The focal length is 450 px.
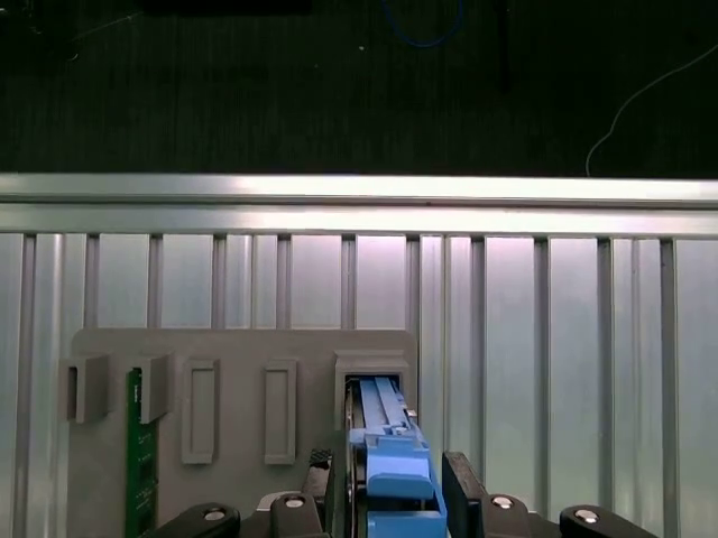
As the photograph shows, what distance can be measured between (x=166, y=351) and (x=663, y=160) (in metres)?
1.254

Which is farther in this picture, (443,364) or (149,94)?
(149,94)

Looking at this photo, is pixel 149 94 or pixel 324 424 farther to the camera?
pixel 149 94

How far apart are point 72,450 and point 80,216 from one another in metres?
0.141

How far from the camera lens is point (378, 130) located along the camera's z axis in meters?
1.085

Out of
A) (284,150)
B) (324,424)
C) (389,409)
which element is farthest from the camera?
(284,150)

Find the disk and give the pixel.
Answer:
[387,454]

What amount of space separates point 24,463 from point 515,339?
0.310m

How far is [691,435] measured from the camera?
0.272 metres

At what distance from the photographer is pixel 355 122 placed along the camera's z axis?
1.085 m

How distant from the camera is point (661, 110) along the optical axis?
3.607 ft

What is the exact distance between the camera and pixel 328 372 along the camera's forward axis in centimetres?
26.0

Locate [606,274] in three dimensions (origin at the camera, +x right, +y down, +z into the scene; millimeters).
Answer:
(154, 0, 276)

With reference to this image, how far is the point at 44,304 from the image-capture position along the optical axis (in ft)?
0.883

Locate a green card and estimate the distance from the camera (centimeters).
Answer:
(140,460), 24.3 centimeters

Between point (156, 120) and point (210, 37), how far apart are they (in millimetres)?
247

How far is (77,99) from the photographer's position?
3.570ft

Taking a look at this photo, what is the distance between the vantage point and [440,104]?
108.8cm

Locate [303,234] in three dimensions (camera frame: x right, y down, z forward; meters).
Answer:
(-0.034, -0.024, 0.272)
